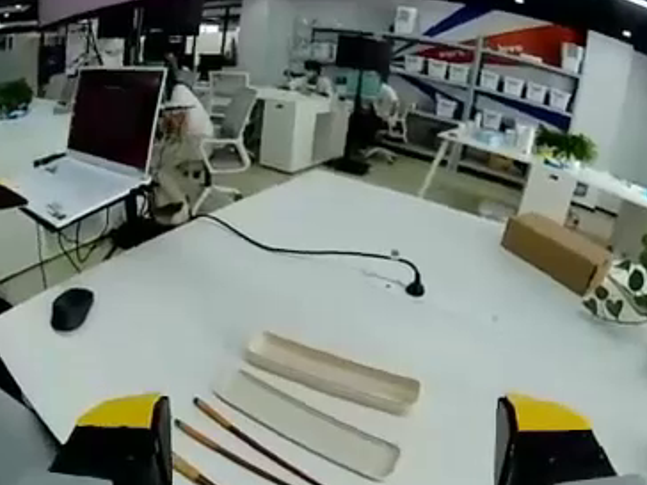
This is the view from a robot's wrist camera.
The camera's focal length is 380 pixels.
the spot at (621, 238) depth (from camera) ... 283 centimeters
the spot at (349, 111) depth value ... 451 centimeters
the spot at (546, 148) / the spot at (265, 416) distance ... 343 centimeters
